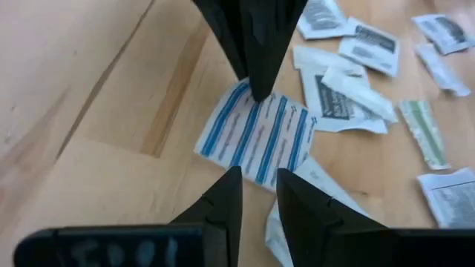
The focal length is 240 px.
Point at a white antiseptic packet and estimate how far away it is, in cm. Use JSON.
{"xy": [372, 47], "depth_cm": 20.1}
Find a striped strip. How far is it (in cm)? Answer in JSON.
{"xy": [300, 126], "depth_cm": 15.0}
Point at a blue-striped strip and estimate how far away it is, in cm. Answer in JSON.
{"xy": [263, 170], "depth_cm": 13.2}
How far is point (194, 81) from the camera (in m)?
0.15
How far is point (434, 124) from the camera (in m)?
0.18
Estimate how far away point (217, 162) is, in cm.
12.8
